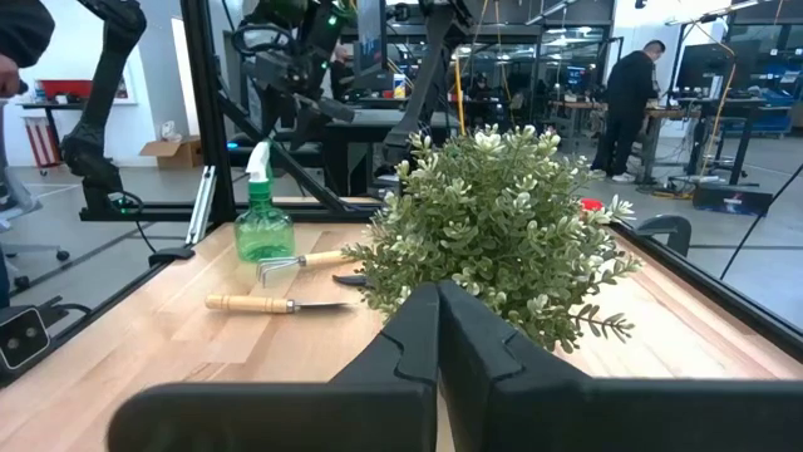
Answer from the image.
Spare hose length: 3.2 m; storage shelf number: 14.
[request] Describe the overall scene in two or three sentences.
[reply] A light wooden work table holds a leafy artificial-looking plant, a spray bottle and some wooden-handled hand tools, with dark gripper fingers in the foreground. Black robot arms stand around the table. Behind it is a large indoor workspace with desks, monitors, cables and a person standing at a table.
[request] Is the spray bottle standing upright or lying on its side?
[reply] The spray bottle is standing upright.
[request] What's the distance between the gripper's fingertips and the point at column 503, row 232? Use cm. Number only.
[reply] 14.0
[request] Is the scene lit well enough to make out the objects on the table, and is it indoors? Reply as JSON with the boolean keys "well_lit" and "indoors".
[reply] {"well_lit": true, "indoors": true}
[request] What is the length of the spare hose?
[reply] The spare hose is 3.2 m long.
